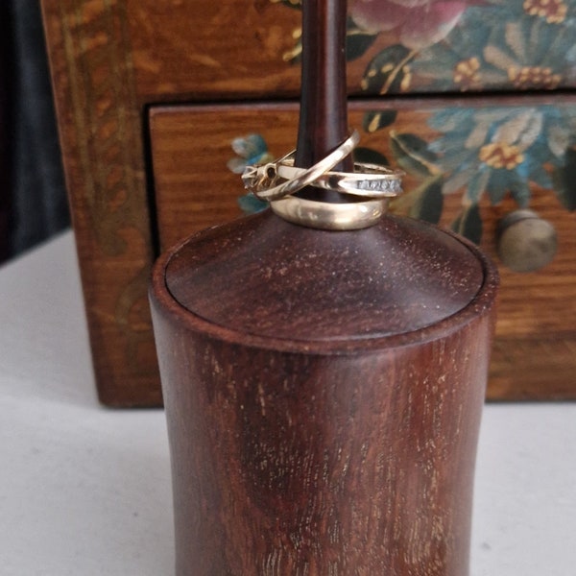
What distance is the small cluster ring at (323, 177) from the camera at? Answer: 18 cm
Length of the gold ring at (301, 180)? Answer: 2 cm
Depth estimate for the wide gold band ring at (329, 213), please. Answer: 18 cm
